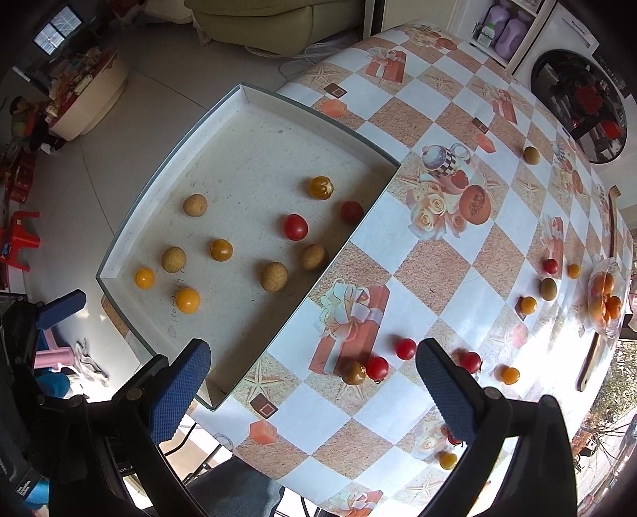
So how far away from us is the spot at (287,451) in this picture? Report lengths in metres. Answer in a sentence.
The depth of the spot at (287,451) is 0.212 metres.
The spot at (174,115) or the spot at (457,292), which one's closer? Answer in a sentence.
Looking at the spot at (457,292) and the spot at (174,115), what sits nearer the lens is the spot at (457,292).
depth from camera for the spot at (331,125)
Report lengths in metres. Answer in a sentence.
The estimated depth of the spot at (331,125) from the camera is 0.214 metres.
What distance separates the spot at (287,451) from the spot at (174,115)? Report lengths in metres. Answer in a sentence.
Measured in 3D, the distance from the spot at (287,451) to the spot at (174,115) is 1.433 metres.
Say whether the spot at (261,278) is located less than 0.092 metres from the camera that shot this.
no
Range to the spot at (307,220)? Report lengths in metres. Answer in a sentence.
The camera is separated from the spot at (307,220) by 0.233 metres.
